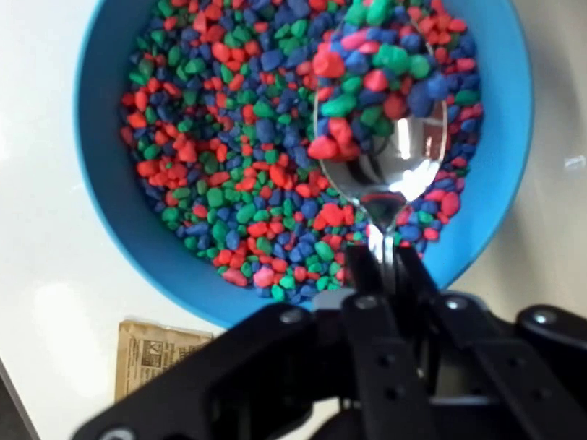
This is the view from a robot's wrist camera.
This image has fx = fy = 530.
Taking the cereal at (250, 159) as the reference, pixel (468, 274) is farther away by 4 cm.
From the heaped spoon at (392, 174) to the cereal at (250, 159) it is 9 cm.
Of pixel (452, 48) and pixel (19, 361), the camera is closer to pixel (452, 48).
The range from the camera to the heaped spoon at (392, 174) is 17 cm.
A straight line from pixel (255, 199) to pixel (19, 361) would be 17 cm long.
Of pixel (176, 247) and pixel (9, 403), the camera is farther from pixel (9, 403).
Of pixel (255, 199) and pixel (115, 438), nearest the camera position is pixel (115, 438).
